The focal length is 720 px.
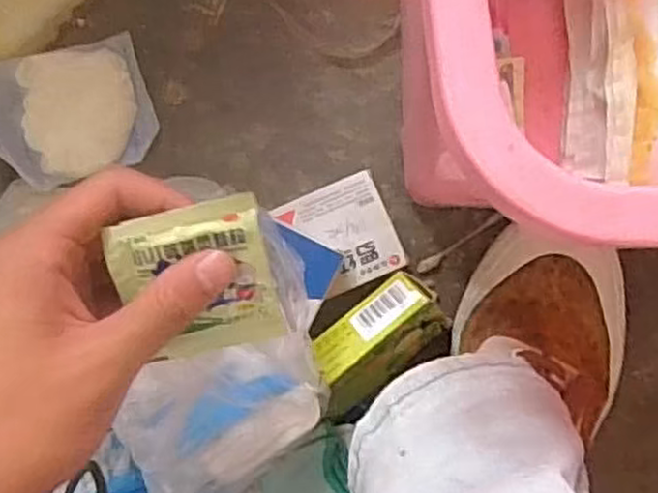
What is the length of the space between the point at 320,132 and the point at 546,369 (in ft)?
0.703

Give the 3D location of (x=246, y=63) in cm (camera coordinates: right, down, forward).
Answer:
(-6.1, -13.4, 51.1)

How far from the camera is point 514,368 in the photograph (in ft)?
1.291

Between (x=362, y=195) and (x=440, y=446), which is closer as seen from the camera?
(x=440, y=446)

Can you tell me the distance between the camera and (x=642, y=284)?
1.758 feet

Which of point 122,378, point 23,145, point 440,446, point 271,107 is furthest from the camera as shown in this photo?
point 271,107

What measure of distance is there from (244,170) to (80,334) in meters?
0.287

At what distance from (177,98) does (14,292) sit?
0.301 m

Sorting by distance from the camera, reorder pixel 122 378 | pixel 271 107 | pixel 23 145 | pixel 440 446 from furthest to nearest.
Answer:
1. pixel 271 107
2. pixel 23 145
3. pixel 440 446
4. pixel 122 378

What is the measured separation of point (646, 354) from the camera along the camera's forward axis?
0.537m

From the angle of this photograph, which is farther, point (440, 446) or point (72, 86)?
point (72, 86)

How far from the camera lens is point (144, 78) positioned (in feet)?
1.628

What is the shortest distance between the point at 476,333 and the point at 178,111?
25.2 centimetres

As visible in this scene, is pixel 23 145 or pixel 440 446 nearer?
pixel 440 446

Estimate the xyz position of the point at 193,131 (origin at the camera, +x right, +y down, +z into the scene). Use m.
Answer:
(-0.099, -0.083, 0.504)

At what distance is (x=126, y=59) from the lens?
49.1cm

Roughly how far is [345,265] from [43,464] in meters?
0.294

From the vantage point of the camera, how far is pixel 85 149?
47.6 cm

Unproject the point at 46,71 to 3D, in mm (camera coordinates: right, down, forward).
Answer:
(-196, -122, 469)

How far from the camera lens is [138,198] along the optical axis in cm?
25.6

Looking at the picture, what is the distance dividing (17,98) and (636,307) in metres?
0.452

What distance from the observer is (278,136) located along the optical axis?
1.688 feet

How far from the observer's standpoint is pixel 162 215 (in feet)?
0.843
